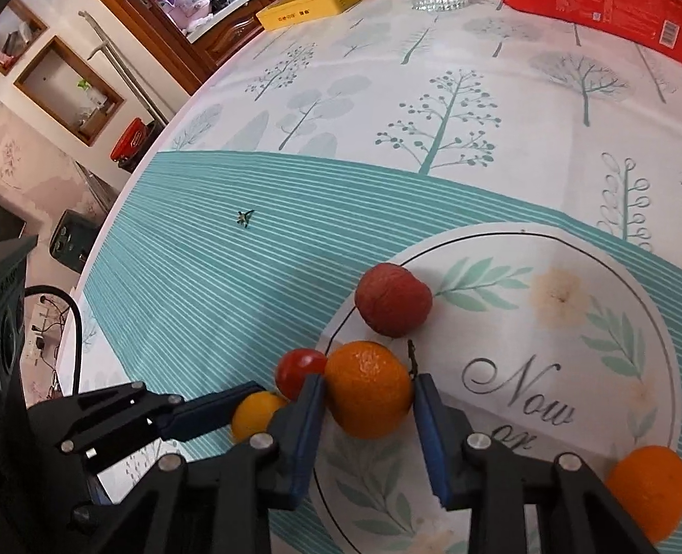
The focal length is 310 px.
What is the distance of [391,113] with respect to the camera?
8.33 inches

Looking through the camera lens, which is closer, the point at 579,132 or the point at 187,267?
the point at 579,132

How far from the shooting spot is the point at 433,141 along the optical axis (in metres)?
0.187

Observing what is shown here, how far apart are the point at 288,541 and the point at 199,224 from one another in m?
0.245

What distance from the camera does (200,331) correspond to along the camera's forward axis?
0.202 m

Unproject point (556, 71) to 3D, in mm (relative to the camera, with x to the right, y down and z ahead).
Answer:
(176, -182, 174)

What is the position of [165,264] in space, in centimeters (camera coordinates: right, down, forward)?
(-15.9, -1.4, 25.0)

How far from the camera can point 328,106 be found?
0.245m

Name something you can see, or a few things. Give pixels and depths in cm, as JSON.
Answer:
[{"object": "orange", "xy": [367, 388], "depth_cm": 10.9}]

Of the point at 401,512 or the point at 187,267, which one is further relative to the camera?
the point at 187,267

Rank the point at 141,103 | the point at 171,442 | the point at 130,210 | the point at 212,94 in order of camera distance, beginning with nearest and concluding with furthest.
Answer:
the point at 171,442 → the point at 130,210 → the point at 212,94 → the point at 141,103

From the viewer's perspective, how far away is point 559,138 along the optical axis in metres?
0.152

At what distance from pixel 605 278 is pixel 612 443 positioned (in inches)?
3.24

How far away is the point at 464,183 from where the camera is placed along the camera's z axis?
0.545ft

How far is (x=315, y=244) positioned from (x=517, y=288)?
117 millimetres

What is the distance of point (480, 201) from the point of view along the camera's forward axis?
15.8 centimetres

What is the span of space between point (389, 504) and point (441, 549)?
0.119 feet

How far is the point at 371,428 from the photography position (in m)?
0.110
